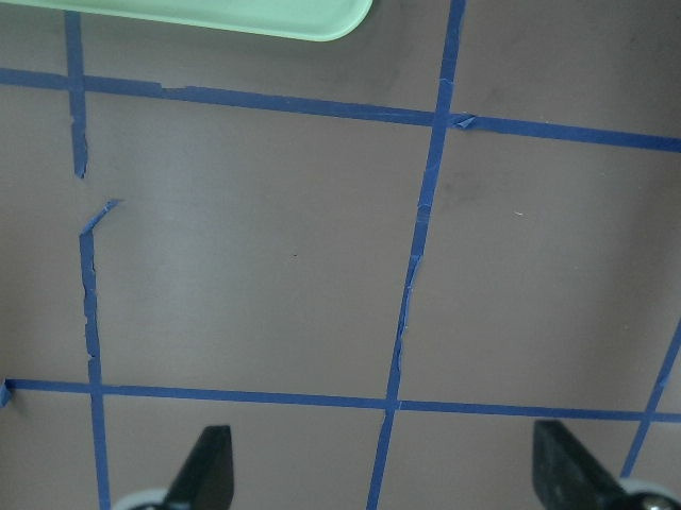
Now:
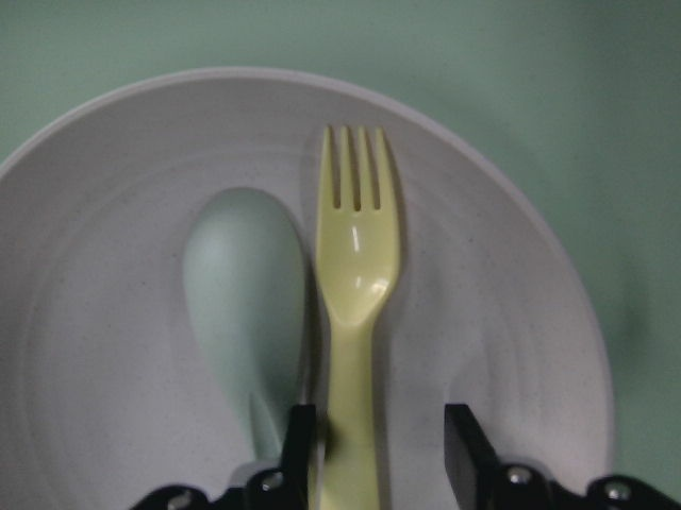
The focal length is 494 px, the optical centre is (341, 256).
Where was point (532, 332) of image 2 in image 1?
out of view
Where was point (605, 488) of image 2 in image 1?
on the gripper
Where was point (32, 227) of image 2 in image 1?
out of view
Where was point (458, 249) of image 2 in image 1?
out of view
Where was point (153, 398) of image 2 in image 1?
out of view
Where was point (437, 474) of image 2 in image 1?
out of view
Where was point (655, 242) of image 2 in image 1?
out of view
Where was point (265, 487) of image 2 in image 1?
on the gripper
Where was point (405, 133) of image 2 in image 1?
out of view
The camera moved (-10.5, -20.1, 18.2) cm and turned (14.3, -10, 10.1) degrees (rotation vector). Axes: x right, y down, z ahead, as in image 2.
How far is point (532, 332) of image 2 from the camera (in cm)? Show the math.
Match in image 1: out of view, so can't triangulate
Depth by eye ≈ 14.4 cm
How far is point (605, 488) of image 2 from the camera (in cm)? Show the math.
Match in image 1: it moves with the camera, so can't triangulate
Depth by eye ≈ 10.3 cm
